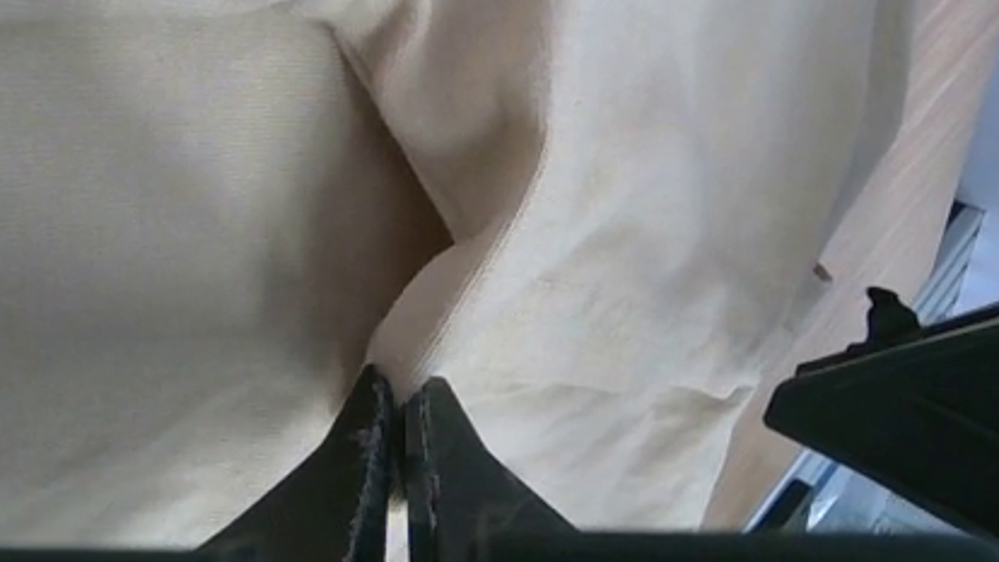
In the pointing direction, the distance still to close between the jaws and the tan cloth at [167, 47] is 0.7 cm.
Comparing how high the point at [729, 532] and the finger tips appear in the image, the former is lower.
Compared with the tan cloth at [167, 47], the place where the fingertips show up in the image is lower.
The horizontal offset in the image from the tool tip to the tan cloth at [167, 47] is 2.6 cm to the left.
